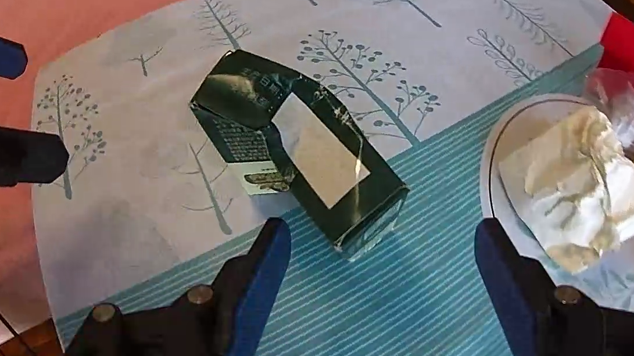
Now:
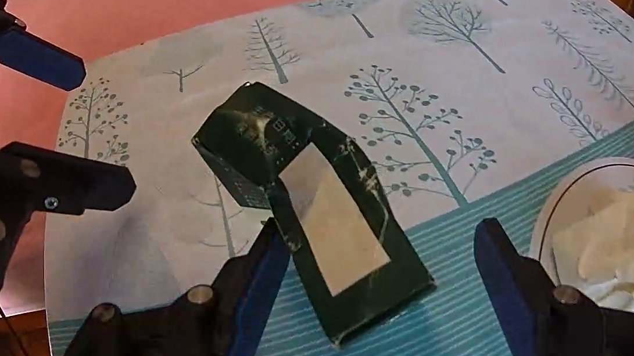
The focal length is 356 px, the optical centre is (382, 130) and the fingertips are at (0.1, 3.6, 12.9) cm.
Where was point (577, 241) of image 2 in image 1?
[521, 165]
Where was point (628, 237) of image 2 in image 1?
[564, 156]
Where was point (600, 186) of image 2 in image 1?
[536, 118]
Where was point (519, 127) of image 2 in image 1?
[458, 73]
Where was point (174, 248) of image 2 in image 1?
[166, 220]
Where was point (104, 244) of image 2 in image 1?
[98, 230]
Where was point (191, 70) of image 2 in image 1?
[151, 55]
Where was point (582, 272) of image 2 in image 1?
[528, 190]
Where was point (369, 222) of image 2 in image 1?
[347, 147]
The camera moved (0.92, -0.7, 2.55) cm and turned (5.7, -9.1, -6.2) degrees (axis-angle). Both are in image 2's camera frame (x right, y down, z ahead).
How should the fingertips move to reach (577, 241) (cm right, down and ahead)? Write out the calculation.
Match in image 1: (521, 165)
Lens distortion: too large to triangulate
Depth ≈ 15.2 cm
Right of the camera ≈ 9.8 cm
Down from the camera ≈ 5.5 cm
Offset = (right, down, depth) − fingertips = (9.8, 5.5, 15.2) − (0.1, 3.6, 12.9) = (9.7, 1.9, 2.3) cm
Would closing now pinch that exact spot? no
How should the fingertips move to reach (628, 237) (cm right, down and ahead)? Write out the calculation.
Match in image 1: (564, 156)
Lens distortion: too large to triangulate
Depth ≈ 12.6 cm
Right of the camera ≈ 11.0 cm
Down from the camera ≈ 4.8 cm
Offset = (right, down, depth) − fingertips = (11.0, 4.8, 12.6) − (0.1, 3.6, 12.9) = (10.9, 1.2, -0.3) cm
Would closing now pinch that exact spot? no
